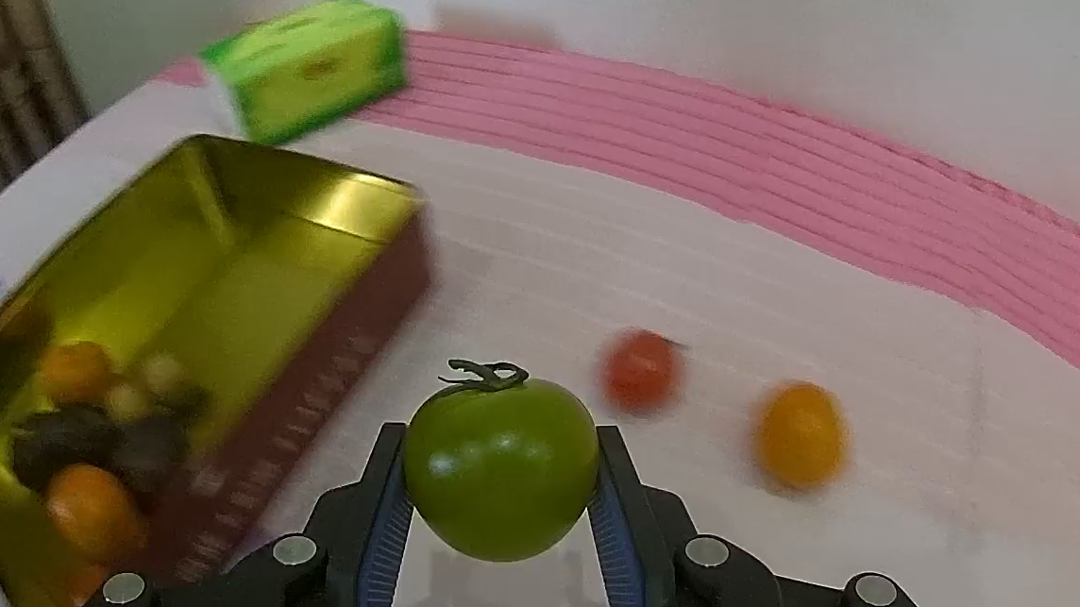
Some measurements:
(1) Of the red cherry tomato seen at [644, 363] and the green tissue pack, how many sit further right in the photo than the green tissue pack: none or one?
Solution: one
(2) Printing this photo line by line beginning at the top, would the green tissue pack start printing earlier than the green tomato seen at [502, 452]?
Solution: yes
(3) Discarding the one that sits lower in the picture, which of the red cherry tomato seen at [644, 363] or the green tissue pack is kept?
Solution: the green tissue pack
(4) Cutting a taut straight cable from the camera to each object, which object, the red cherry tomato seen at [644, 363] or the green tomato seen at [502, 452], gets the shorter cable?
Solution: the green tomato
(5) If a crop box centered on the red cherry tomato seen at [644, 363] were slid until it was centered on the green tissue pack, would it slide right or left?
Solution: left
